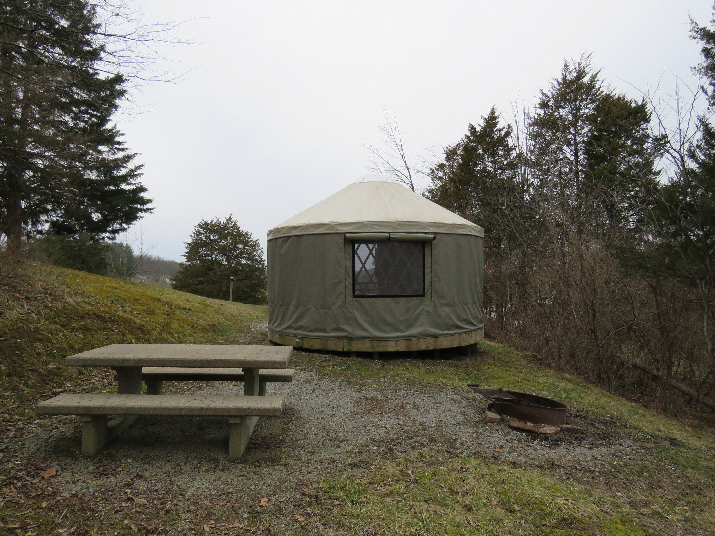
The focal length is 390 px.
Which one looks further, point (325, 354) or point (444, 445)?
point (325, 354)

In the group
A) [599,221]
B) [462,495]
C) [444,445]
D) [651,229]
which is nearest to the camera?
[462,495]

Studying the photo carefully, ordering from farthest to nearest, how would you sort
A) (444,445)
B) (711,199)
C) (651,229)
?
(651,229) > (711,199) > (444,445)

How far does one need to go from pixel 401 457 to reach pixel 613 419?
2.13m

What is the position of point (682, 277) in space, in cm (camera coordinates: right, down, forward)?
(360, 10, 437)

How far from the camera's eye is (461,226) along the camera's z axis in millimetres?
5324

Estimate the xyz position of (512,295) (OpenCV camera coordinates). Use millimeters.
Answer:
(3207, 570, 8141)

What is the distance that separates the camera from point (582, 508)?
180 cm

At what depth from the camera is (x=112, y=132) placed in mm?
10250

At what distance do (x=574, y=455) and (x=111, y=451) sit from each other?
2.72 meters

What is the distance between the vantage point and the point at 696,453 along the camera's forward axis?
2.76 metres

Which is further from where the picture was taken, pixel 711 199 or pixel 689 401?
pixel 689 401

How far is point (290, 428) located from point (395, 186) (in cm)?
417

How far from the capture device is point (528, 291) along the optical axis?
23.4 ft

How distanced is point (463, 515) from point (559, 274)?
4.64 metres

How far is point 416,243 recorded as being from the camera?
5.10m

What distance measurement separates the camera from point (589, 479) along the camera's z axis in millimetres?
2109

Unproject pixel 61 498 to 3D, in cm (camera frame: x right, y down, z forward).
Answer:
(-130, 101, 173)

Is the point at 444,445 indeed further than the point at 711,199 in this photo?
No

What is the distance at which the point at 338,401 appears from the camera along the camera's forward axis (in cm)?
329

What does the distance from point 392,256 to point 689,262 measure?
3.22 metres

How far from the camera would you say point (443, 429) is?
108 inches

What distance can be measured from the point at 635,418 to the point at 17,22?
6303mm
